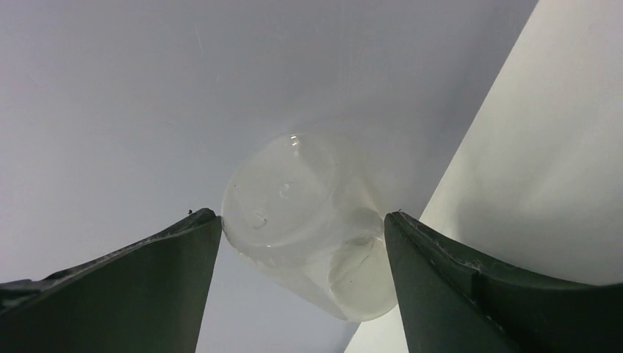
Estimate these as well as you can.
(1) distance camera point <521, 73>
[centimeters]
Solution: 8.8 cm.
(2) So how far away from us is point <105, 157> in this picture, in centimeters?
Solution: 17.7 cm.
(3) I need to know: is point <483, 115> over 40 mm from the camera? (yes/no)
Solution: Yes.
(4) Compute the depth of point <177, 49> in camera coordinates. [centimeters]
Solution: 12.5 cm.
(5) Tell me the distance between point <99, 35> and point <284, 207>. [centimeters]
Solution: 10.0 cm.
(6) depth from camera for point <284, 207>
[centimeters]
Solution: 14.6 cm.
